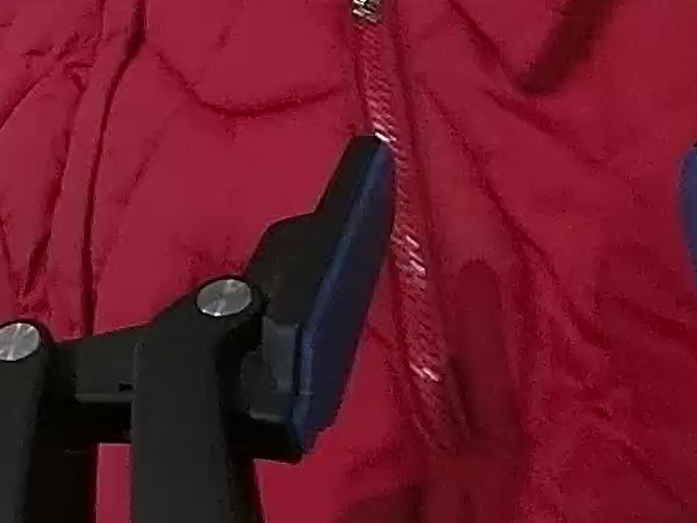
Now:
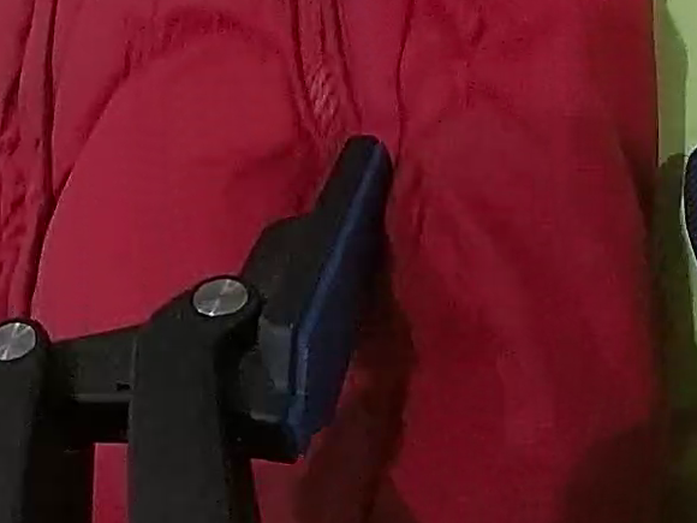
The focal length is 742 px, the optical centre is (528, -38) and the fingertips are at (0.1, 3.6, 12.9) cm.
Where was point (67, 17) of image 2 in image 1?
[106, 205]
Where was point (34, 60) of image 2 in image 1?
[65, 235]
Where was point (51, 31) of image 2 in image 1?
[88, 212]
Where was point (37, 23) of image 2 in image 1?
[68, 194]
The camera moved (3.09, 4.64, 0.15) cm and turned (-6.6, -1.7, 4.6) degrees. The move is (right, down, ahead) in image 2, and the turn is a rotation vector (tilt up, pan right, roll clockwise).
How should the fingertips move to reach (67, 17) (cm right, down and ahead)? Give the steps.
Same point in image 1: (106, 205)
Lens distortion: too large to triangulate
Depth by eye: about 21.4 cm
Right of the camera: about -15.5 cm
Down from the camera: about 1.8 cm
Offset = (right, down, depth) - fingertips = (-15.5, 1.8, 21.4) - (0.1, 3.6, 12.9) = (-15.6, -1.8, 8.5) cm
Between the fingers? no
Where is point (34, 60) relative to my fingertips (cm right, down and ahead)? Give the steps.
Same point in image 1: (65, 235)
Lens distortion: too large to triangulate
Depth by eye: about 22.1 cm
Right of the camera: about -17.7 cm
Down from the camera: about 3.5 cm
Offset = (right, down, depth) - fingertips = (-17.7, 3.5, 22.1) - (0.1, 3.6, 12.9) = (-17.8, -0.1, 9.2) cm
Between the fingers? no
